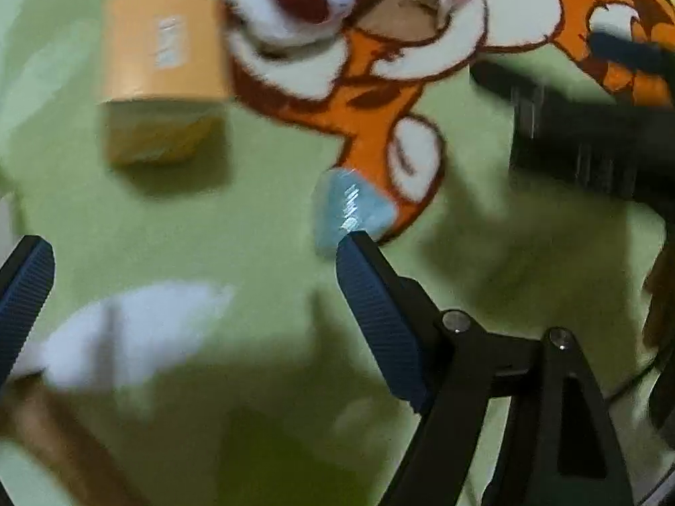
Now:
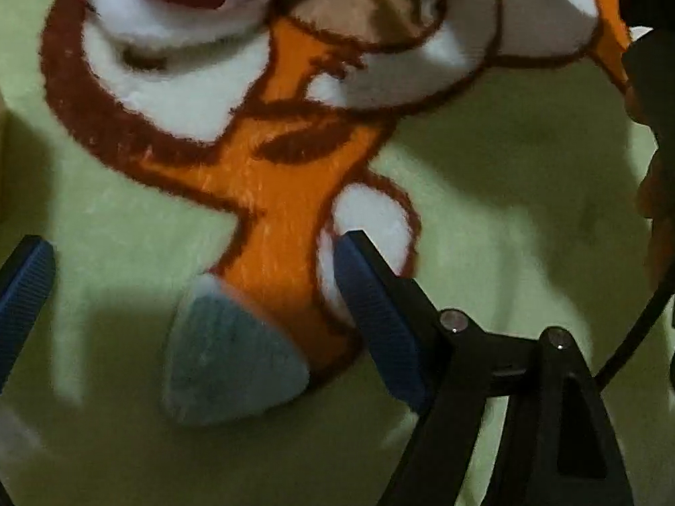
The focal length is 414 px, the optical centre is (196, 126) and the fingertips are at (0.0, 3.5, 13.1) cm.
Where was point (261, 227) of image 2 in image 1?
[357, 143]
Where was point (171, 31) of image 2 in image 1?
[294, 36]
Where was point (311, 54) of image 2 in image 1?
[371, 48]
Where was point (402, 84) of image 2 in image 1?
[426, 64]
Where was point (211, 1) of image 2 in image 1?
[319, 18]
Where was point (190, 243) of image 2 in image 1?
[318, 154]
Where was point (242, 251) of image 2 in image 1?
[349, 155]
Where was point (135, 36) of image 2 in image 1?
[275, 39]
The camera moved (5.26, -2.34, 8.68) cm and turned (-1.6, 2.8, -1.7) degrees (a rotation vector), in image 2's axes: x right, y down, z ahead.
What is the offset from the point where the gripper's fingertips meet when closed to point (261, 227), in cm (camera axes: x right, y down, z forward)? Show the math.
Same point in image 1: (357, 143)
Lens distortion: small
Corrected for the turn = (357, 143) rotated by (1.6, -2.8, 1.7) degrees = (334, 136)
Shift in y = 136 - 227 = -91 px
Pixels from centre = 136 - 126 = 10 px
Depth = (focal length · move down - pixels from centre · move ahead) / shift = (414 · (-2.34) - 10 · 8.68) / (-91) = (-968.76 - 86.8) / (-91) = -1055.56 / (-91) = 11.6 cm
Right of the camera = (x - centre x) · depth / focal length = (261 - 196) · 11.6 / 414 = 1.8 cm
Down from the camera = (y - centre y) · depth / focal length = (227 - 126) · 11.6 / 414 = 2.8 cm
Offset = (right, down, depth) - fingertips = (1.8, 2.8, 11.6) - (0.0, 3.5, 13.1) = (1.8, -0.7, -1.5) cm
Between the fingers? yes
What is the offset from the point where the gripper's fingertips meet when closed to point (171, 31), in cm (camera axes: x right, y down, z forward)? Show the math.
Same point in image 1: (294, 36)
Lens distortion: too large to triangulate
Depth by eye ≈ 13.0 cm
Right of the camera = (x - centre x) · depth / focal length = (171 - 196) · 13.0 / 414 = -0.8 cm
Down from the camera = (y - centre y) · depth / focal length = (31 - 126) · 13.0 / 414 = -3.0 cm
Offset = (right, down, depth) - fingertips = (-0.8, -3.0, 13.0) - (0.0, 3.5, 13.1) = (-0.8, -6.5, -0.1) cm
Between the fingers? no
